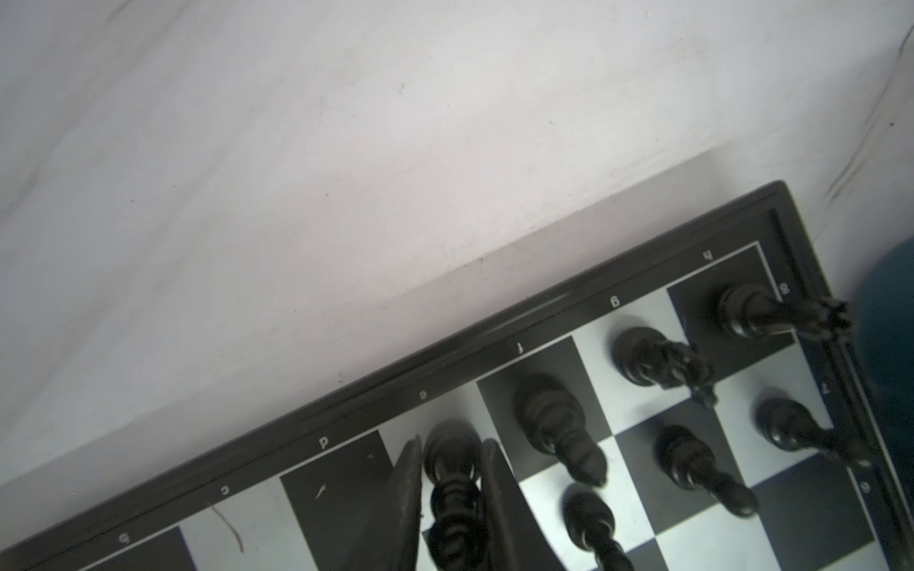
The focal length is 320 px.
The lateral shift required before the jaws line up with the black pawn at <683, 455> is 75 mm right.
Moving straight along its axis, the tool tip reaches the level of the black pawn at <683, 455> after 6 mm.
